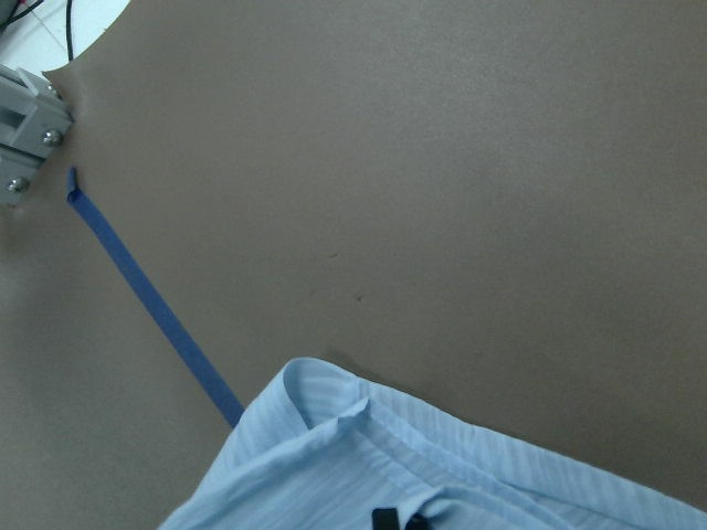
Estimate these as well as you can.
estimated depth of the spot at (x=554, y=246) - 17.8 cm
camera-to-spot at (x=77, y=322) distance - 26.2 cm
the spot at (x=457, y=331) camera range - 18.7 cm
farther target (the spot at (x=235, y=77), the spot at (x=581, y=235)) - The spot at (x=235, y=77)
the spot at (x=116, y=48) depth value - 27.8 cm
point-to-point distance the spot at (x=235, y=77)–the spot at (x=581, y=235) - 17.3 cm
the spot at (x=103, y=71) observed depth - 27.7 cm
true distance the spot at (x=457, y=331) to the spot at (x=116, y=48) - 23.8 cm
